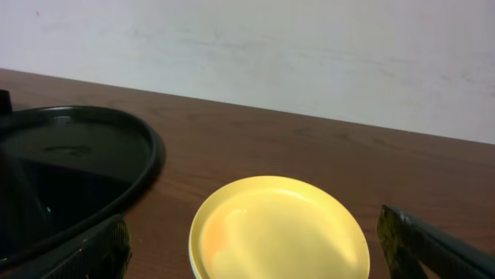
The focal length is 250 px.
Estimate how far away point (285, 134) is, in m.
0.523
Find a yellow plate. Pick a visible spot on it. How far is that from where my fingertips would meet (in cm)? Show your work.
Where the fingertips would meet: pixel (244, 230), depth ≈ 9.5 cm
Yellow plate: pixel (274, 231), depth ≈ 29.5 cm
Ahead = object depth - fingertip depth = 29.5 - 9.5 = 20.0 cm
Right of the fingertips ≈ 3.4 cm
Down from the fingertips ≈ 7.4 cm
Total distance = √(ahead² + right² + down²) = √(20.0² + 3.4² + 7.4²) = 21.6 cm
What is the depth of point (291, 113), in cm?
61.6
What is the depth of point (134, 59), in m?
0.628
